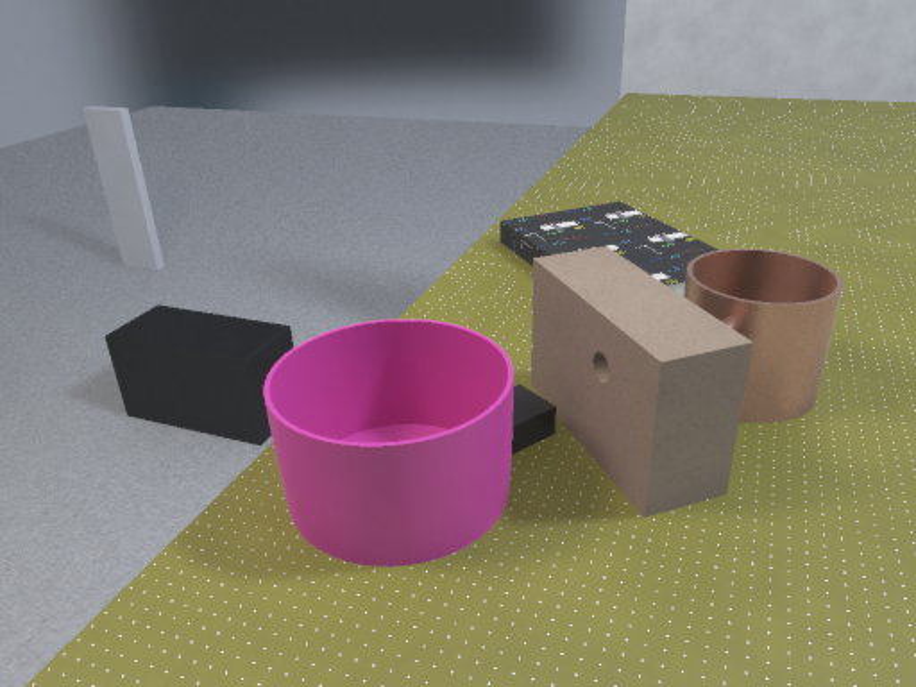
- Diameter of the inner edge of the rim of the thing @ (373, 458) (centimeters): 12.1
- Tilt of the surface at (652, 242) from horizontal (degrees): 0
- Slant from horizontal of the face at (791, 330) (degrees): 90
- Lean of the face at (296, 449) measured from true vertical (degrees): 1
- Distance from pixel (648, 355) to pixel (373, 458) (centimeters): 13.7
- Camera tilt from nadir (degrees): 62
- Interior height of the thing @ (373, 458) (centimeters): 7.1
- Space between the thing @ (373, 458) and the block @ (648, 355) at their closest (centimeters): 4.9
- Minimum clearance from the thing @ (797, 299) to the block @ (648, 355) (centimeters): 1.1
